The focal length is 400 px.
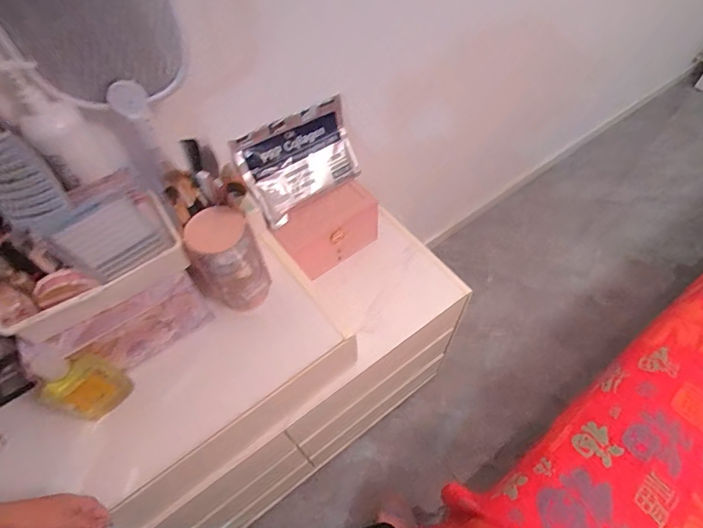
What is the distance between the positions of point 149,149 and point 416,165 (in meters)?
1.04

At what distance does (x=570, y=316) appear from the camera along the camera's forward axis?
5.115ft

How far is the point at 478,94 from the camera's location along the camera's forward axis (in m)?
1.54

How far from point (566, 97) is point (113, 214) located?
6.235 ft

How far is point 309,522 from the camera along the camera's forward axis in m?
1.21

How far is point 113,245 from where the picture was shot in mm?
555

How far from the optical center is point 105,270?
0.57 metres

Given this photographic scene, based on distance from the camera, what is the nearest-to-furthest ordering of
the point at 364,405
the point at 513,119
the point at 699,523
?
the point at 699,523 → the point at 364,405 → the point at 513,119

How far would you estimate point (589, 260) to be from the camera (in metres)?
1.68

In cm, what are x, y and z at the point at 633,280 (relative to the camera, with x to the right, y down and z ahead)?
(114.5, 6.6, 164.3)

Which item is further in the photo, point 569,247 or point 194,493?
point 569,247

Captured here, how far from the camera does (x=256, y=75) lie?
2.418 ft

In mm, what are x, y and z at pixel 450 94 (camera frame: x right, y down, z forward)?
(351, -601, 1438)

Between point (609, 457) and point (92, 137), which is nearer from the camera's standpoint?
point (92, 137)

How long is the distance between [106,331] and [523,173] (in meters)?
1.78

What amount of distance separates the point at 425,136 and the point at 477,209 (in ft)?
1.58

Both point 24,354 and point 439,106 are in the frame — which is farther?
point 439,106

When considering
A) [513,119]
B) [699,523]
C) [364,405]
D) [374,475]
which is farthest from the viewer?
[513,119]

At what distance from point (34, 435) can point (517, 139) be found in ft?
6.09

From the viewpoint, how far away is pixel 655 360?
870mm

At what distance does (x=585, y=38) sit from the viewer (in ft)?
5.35

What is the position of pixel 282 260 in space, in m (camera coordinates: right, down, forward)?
(-0.144, -0.007, 0.850)

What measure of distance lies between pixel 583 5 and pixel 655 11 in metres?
0.38
